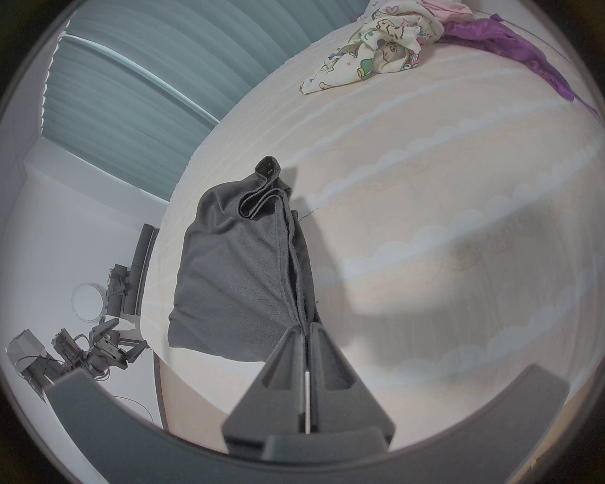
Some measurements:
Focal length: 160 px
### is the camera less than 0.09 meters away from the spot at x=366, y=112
nope

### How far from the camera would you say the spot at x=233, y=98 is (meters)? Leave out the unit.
1.066

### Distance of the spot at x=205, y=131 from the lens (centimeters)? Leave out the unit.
129.3

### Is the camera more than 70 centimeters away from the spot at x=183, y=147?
yep

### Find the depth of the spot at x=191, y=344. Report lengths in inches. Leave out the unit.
7.2

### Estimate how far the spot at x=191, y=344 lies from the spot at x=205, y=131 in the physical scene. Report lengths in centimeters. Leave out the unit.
185.3

